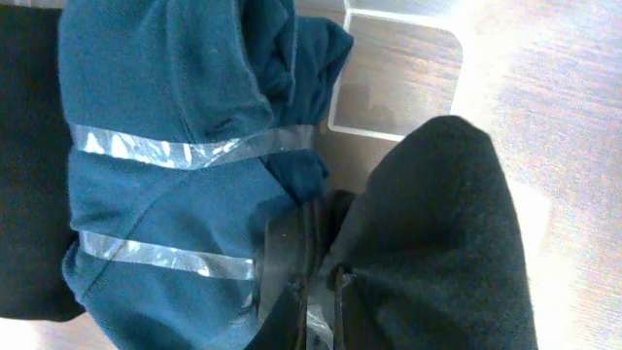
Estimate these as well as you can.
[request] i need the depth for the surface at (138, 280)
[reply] 0.171 meters
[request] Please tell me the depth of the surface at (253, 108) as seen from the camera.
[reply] 0.132 meters
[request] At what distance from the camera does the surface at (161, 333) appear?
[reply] 0.182 meters
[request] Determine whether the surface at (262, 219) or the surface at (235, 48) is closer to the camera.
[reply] the surface at (235, 48)
